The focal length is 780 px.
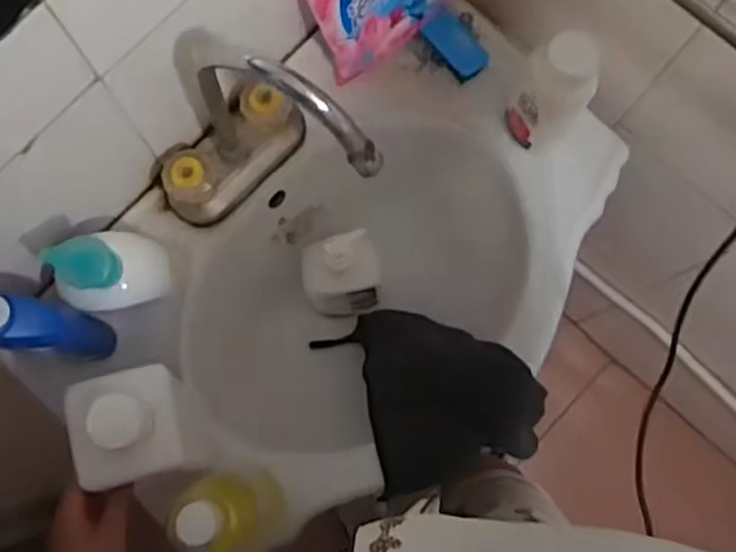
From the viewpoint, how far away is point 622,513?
5.457ft

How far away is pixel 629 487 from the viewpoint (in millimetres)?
1663

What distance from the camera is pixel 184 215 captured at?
0.790 meters

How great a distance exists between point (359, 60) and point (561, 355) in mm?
1117

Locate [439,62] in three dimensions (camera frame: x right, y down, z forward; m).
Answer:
(0.079, -0.236, 0.862)

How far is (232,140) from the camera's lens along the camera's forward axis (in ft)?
2.494

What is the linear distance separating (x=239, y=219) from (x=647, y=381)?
1.077 metres

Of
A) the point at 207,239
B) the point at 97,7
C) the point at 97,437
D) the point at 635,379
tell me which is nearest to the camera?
the point at 97,7

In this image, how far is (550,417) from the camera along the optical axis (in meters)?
1.776

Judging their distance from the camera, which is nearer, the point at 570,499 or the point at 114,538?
the point at 114,538

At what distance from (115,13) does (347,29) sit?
0.911ft

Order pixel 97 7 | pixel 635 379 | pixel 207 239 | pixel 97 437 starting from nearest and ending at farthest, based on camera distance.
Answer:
pixel 97 7
pixel 97 437
pixel 207 239
pixel 635 379

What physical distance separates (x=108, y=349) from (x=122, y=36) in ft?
1.042

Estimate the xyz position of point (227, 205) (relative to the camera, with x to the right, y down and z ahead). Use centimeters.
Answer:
(-14.6, -7.3, 80.0)

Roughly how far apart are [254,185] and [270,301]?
0.137 meters

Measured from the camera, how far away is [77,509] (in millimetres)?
613

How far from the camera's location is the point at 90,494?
62.0cm

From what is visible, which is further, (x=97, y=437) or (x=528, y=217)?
(x=528, y=217)

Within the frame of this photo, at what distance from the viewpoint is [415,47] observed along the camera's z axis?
85.1 cm

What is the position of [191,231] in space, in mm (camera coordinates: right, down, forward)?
(-184, -46, 801)

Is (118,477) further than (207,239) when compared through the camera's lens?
No

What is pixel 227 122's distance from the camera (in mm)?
734

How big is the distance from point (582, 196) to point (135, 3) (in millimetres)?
487
